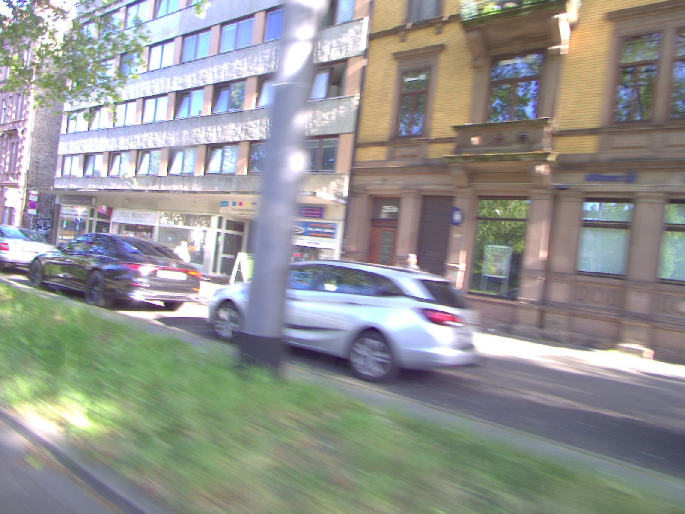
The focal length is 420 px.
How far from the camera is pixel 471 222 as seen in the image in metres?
12.8

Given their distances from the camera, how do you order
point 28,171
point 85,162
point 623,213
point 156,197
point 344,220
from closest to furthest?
point 623,213
point 344,220
point 156,197
point 85,162
point 28,171

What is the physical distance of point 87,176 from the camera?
2689cm

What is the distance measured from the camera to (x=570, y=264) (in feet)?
36.8

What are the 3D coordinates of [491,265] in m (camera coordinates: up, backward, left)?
(-0.26, -12.85, -4.62)

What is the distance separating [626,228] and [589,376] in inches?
209

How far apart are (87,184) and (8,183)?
39.1 ft

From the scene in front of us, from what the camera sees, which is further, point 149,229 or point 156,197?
point 149,229

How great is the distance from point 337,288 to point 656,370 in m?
7.48

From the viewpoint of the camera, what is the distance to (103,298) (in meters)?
8.28

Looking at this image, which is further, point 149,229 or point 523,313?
point 149,229

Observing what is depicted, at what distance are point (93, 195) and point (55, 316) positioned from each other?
20.9 m

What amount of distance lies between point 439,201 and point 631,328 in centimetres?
645

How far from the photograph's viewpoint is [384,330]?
5.25m

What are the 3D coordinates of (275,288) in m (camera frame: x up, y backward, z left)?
(-0.32, -4.39, 0.69)

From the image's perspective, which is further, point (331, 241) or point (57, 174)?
point (57, 174)

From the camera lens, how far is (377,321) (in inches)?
210

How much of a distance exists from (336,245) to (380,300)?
1010 centimetres

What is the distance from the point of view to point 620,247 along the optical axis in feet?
36.2

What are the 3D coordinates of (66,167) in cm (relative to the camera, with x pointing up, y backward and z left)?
(568, -2900, 1824)

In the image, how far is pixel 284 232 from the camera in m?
4.46

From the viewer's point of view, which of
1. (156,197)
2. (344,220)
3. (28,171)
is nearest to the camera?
(344,220)

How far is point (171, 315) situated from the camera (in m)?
8.98
